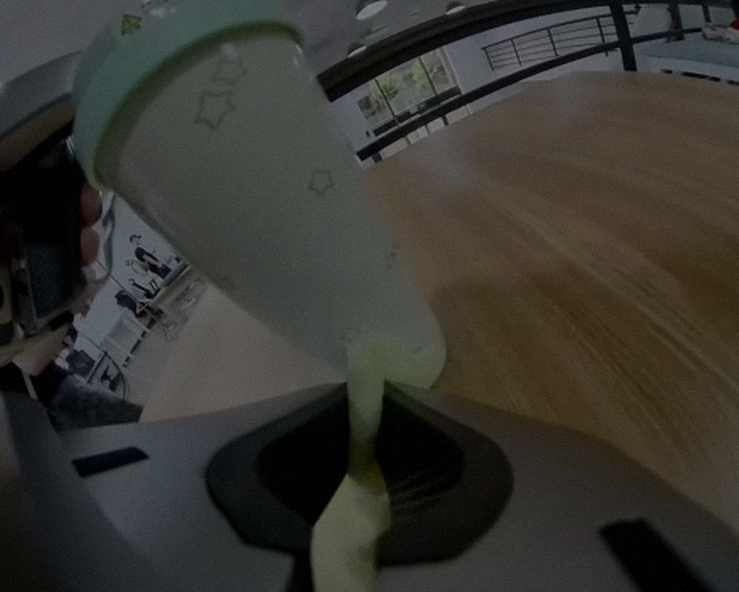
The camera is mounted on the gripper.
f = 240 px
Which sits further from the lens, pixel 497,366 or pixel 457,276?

pixel 457,276

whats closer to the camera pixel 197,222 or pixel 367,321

pixel 197,222

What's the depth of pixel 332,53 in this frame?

approx. 3.83 meters

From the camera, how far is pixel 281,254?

approx. 0.08 meters

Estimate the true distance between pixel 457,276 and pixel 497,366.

approx. 0.08 meters

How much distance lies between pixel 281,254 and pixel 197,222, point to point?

approx. 0.03 meters

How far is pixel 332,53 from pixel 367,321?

approx. 6.63 meters

